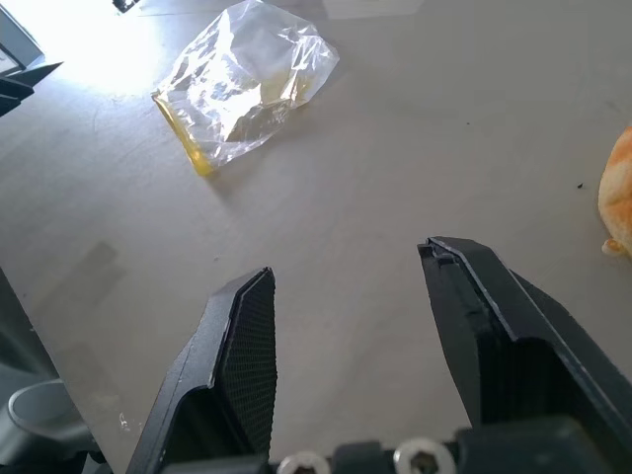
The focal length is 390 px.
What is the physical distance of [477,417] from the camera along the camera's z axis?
0.069 meters

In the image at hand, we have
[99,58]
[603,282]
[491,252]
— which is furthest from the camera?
[99,58]

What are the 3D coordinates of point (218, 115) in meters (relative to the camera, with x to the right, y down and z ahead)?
(-0.080, -0.101, 0.330)

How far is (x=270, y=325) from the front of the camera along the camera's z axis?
0.313ft

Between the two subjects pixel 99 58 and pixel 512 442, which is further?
pixel 99 58

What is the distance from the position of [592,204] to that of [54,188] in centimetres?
44.5

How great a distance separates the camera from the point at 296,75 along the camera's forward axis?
0.310 m

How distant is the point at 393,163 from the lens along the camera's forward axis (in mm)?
221

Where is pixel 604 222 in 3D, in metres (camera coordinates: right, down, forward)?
(0.110, -0.005, 0.146)

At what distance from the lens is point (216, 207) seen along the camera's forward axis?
26.4 cm

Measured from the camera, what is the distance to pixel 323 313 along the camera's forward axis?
0.174 metres

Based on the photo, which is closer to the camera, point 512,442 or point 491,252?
point 512,442

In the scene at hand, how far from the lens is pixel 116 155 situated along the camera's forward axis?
15.02 inches

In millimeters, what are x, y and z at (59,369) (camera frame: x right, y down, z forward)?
(-151, 81, 229)

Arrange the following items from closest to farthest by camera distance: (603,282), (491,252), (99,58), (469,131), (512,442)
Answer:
(512,442) → (491,252) → (603,282) → (469,131) → (99,58)

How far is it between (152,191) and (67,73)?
1.645 ft

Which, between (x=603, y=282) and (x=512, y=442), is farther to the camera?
(x=603, y=282)

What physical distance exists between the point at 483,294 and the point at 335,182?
0.170 m

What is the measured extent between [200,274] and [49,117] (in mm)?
481

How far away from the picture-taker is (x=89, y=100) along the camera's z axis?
0.527 meters

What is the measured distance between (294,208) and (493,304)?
174 millimetres

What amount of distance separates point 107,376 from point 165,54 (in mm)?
456

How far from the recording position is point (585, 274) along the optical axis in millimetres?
144
